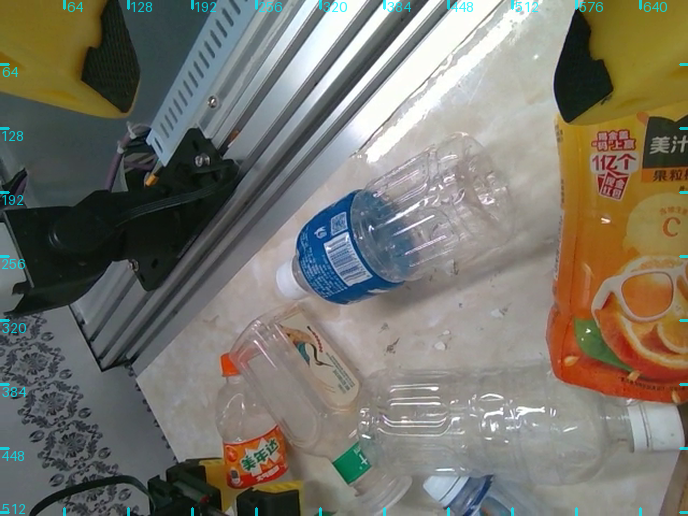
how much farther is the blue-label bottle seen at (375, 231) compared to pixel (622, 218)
The blue-label bottle seen at (375, 231) is farther by 3.2 inches.

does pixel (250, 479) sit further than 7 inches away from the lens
Yep

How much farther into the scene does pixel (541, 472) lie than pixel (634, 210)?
2.3 inches farther.

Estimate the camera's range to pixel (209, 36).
That's 13.9 inches.

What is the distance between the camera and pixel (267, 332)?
Approximately 12.5 inches.

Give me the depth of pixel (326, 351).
12.9 inches, roughly.

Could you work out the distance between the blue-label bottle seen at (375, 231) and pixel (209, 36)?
It comes to 9.5 inches.

